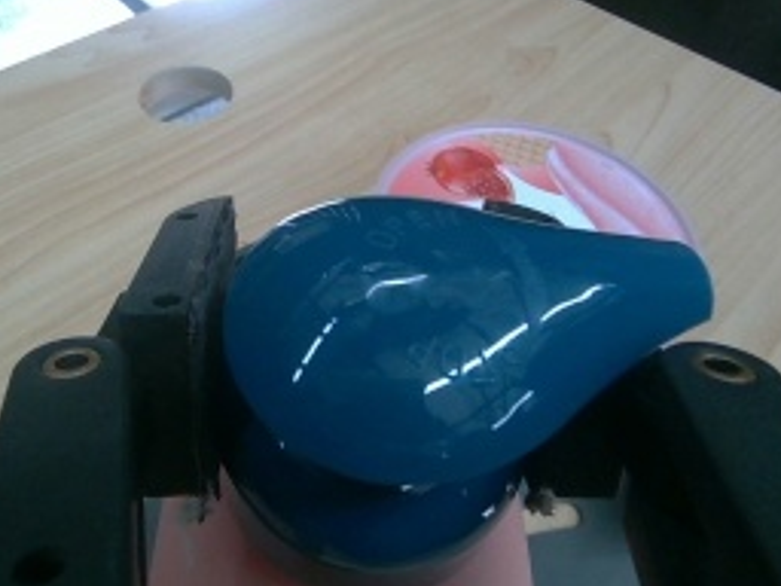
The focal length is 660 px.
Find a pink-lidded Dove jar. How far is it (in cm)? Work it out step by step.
Position in the image: (517, 163)
Edges: (405, 149), (667, 196)
Span in pixels = √((667 - 405)² + (196 - 149)²) = 266 px
Physical span ≈ 8.2 cm
Depth = focal length × physical span / span in pixels = 660 × 8.2 / 266 = 20.3 cm
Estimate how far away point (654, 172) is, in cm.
32.0
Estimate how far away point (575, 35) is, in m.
0.40
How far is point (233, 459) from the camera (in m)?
0.08
